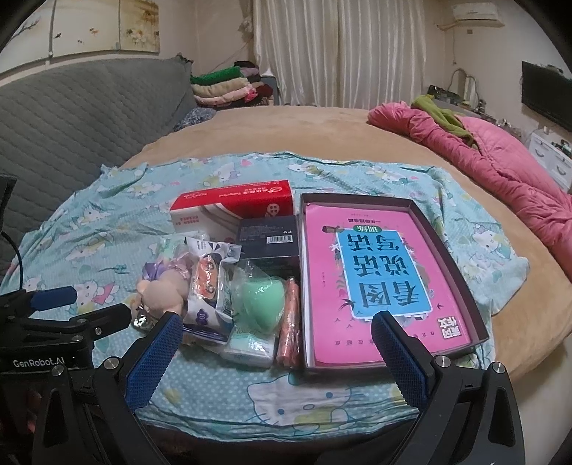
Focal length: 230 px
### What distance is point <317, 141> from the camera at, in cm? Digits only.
78.1

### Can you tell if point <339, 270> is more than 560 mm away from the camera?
No

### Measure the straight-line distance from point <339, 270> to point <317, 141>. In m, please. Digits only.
0.618

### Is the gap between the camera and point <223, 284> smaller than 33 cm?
Yes

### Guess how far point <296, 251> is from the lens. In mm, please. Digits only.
243

